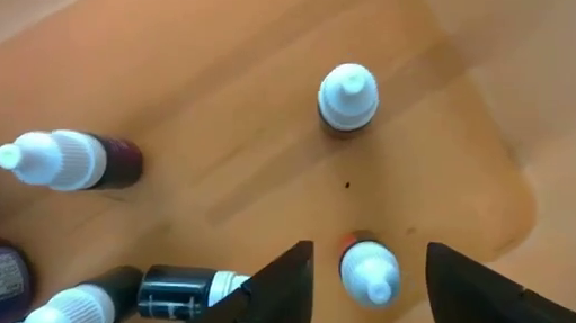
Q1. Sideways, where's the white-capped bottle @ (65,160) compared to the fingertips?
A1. 87 millimeters left

